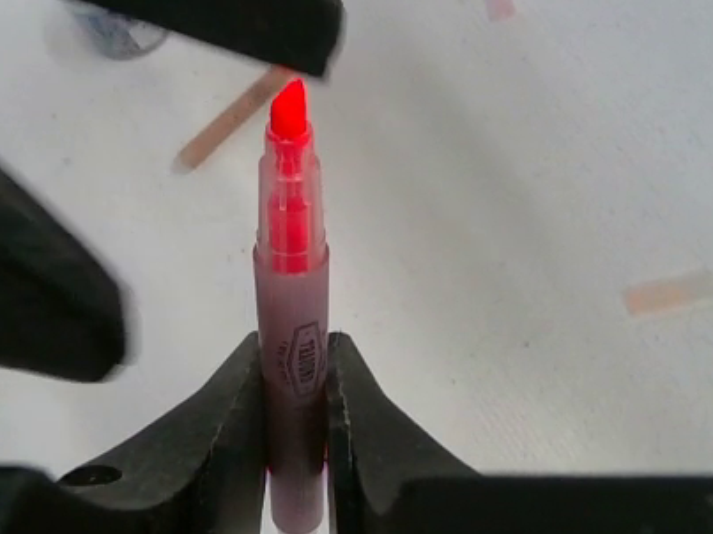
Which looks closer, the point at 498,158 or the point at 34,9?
the point at 498,158

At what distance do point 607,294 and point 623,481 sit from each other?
0.318 metres

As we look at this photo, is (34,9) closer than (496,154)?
No

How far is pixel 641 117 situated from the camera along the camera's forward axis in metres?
0.361

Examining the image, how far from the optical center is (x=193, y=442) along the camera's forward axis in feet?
0.282

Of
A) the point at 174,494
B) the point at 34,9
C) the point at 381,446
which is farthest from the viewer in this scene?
the point at 34,9

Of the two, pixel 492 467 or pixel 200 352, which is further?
pixel 200 352

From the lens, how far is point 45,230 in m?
0.066

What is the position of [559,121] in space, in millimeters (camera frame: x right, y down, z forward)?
(106, -76, 367)

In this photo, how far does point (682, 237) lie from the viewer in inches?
13.31

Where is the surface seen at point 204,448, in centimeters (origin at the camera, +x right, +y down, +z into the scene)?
(-1.9, 2.2, 8.4)

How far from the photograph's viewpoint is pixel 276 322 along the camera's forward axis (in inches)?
4.16

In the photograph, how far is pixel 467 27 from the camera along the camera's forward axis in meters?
0.394

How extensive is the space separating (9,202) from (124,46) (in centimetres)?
38.7

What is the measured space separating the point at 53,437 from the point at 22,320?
0.317 metres

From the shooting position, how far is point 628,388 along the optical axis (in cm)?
31.9

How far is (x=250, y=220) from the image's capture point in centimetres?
37.5

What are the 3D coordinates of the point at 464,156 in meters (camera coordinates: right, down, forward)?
(0.057, -0.058, 0.369)

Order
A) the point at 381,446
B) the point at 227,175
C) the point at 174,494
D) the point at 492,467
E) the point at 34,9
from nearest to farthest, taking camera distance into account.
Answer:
the point at 174,494 → the point at 381,446 → the point at 492,467 → the point at 227,175 → the point at 34,9

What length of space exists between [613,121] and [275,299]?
0.309m

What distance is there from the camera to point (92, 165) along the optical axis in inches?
15.82

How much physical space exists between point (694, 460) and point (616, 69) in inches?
7.91
